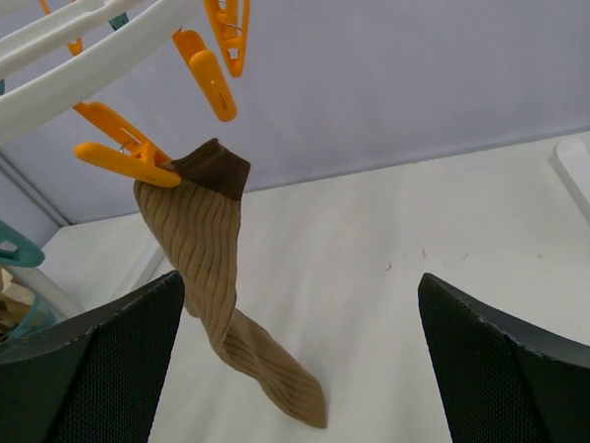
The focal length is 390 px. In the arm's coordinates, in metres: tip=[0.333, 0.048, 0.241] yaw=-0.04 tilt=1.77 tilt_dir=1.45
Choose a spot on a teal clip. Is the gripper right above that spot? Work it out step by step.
Teal clip: at (32, 260)
Going straight down, the gripper lands: below the image
Gap right in the image ~ -0.304 m
Gap up in the image ~ 0.177 m
Image right, in the arm's axes = (cos(yaw), sin(yaw)) = (cos(-0.04), sin(-0.04)) = (0.999, -0.040)
Image up, in the arm's axes = (-sin(yaw), cos(yaw)) = (0.040, 0.999)
Move = gap right * image right + gap up * image up = -0.304 * (0.999, -0.040) + 0.177 * (0.040, 0.999) = (-0.297, 0.189) m
Target = tip + move = (0.333, 0.048) + (-0.297, 0.189) = (0.036, 0.237) m
Length of the move = sqrt((-0.297)**2 + 0.189**2) = 0.352 m
Lined up (within 0.02 m)? 0.352 >= 0.02, so no
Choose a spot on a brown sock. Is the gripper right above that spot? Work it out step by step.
Brown sock: at (192, 217)
Going straight down, the gripper lands: below the image
Gap right in the image ~ -0.070 m
Gap up in the image ~ 0.080 m
Image right, in the arm's axes = (cos(yaw), sin(yaw)) = (cos(-0.04), sin(-0.04)) = (0.999, -0.040)
Image up, in the arm's axes = (-sin(yaw), cos(yaw)) = (0.040, 0.999)
Move = gap right * image right + gap up * image up = -0.070 * (0.999, -0.040) + 0.080 * (0.040, 0.999) = (-0.067, 0.083) m
Target = tip + move = (0.333, 0.048) + (-0.067, 0.083) = (0.266, 0.131) m
Length of the move = sqrt((-0.067)**2 + 0.083**2) = 0.107 m
Lined up (within 0.02 m)? 0.107 >= 0.02, so no
